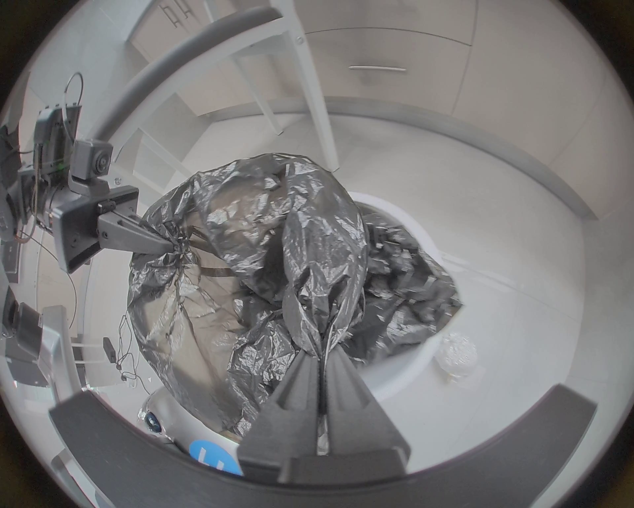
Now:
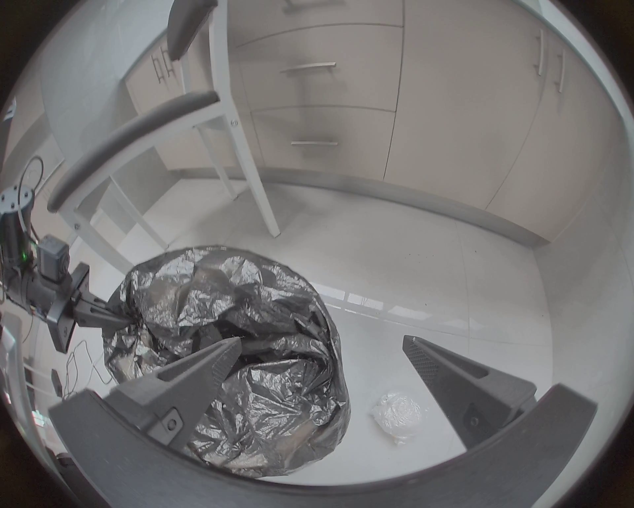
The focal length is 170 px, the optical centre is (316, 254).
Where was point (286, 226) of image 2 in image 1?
[343, 159]
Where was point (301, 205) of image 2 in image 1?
[359, 136]
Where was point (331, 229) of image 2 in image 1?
[395, 163]
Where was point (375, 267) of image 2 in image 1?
[443, 206]
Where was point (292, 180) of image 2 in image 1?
[344, 110]
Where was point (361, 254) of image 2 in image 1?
[428, 191]
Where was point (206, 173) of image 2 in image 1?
[242, 111]
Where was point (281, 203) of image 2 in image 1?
[335, 135]
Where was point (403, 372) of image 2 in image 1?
[462, 314]
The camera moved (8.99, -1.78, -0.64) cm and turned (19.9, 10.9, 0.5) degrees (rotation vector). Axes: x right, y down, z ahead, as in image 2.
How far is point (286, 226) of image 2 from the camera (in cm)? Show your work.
In image 1: (343, 159)
Lens distortion: too large to triangulate
Estimated depth ≈ 57.4 cm
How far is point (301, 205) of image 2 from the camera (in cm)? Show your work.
In image 1: (359, 136)
Lens distortion: too large to triangulate
Estimated depth ≈ 62.9 cm
